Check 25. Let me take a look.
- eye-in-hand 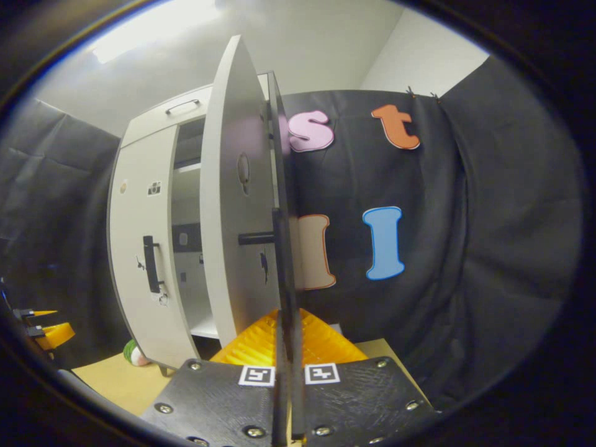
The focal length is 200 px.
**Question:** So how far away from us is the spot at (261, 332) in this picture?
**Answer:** 9.9 cm.

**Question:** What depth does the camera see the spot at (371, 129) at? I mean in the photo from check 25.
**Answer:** 39.4 cm.

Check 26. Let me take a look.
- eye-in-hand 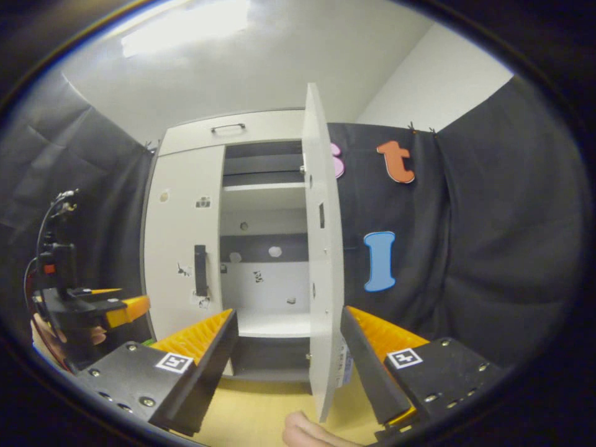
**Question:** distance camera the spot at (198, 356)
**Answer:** 7.6 cm.

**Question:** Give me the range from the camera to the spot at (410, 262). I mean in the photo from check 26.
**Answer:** 86.8 cm.

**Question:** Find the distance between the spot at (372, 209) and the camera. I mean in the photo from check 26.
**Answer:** 91.4 cm.

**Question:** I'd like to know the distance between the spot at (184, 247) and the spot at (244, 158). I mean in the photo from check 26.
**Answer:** 44.3 cm.

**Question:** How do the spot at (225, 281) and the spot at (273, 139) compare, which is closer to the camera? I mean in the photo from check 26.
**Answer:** The spot at (273, 139).

